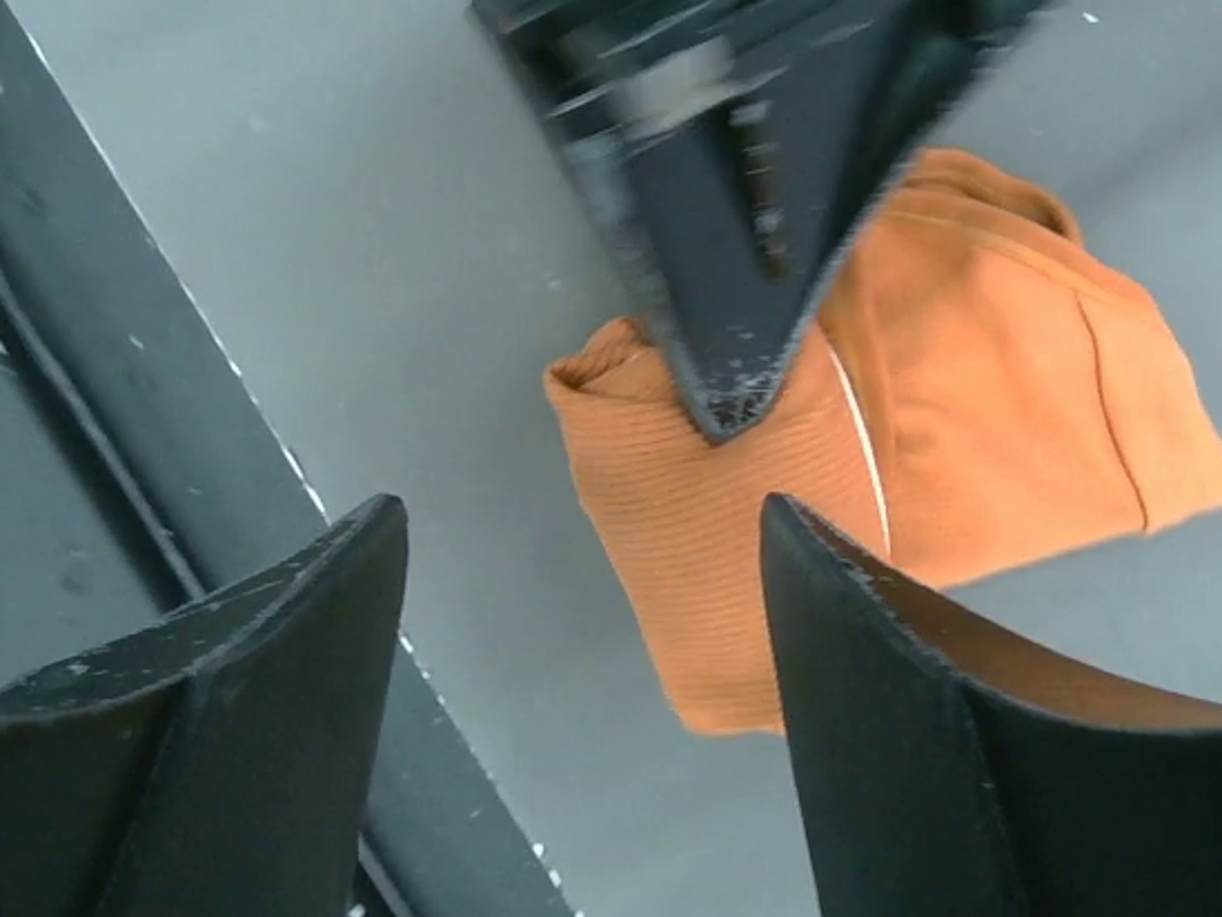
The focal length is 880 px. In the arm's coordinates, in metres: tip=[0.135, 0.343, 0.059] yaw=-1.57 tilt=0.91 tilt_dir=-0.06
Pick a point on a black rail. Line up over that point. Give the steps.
Black rail: pixel (72, 301)
Spot straight below the gripper: (570, 497)
Gap right in the picture ~ -0.111 m
Gap up in the picture ~ 0.042 m
Picture right, in the arm's axes = (cos(yaw), sin(yaw)) = (cos(-1.57), sin(-1.57)) = (0.001, -1.000)
Picture up, in the arm's axes = (-sin(yaw), cos(yaw)) = (1.000, 0.001)
Move = gap right * picture right + gap up * picture up = -0.111 * (0.001, -1.000) + 0.042 * (1.000, 0.001) = (0.042, 0.111) m
Target = tip + move = (0.135, 0.343) + (0.042, 0.111) = (0.177, 0.454) m
Length of the move = sqrt(0.042**2 + 0.111**2) = 0.119 m
Lined up before the move (within 0.02 m)? 0.119 >= 0.02, so no
